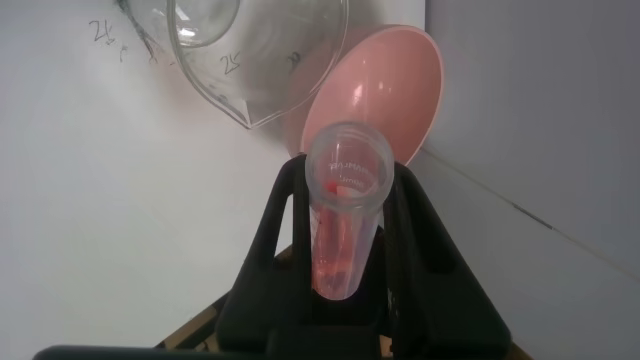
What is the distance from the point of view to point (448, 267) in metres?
0.081

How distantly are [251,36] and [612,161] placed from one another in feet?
0.999

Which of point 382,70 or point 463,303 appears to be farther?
point 382,70

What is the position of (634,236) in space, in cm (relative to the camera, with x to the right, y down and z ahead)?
(28.1, 4.7, 28.5)

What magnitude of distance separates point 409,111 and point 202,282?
0.903ft

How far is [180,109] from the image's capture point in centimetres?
23.2

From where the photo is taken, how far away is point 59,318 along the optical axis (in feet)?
0.872

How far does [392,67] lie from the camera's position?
27.7cm

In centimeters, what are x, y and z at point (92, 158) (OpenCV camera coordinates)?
(-15.0, -1.7, 21.5)

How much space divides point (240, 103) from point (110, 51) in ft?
0.303

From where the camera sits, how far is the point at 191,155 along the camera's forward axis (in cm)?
25.7

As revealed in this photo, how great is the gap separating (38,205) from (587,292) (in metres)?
0.518

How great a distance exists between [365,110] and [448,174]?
0.200 meters

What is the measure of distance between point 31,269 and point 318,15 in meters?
0.284

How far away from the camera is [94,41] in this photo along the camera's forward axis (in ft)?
0.598

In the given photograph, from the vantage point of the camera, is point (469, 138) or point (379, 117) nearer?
point (379, 117)

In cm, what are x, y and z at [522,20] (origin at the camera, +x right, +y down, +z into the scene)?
(16.4, -13.0, 25.7)

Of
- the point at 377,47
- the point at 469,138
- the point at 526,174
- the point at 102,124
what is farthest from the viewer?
the point at 469,138

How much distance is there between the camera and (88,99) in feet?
0.641

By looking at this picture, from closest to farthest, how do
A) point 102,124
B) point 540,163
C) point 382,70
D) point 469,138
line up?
point 102,124, point 382,70, point 540,163, point 469,138

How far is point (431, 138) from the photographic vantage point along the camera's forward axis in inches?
17.34

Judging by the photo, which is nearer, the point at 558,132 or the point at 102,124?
the point at 102,124

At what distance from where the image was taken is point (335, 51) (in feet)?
0.681
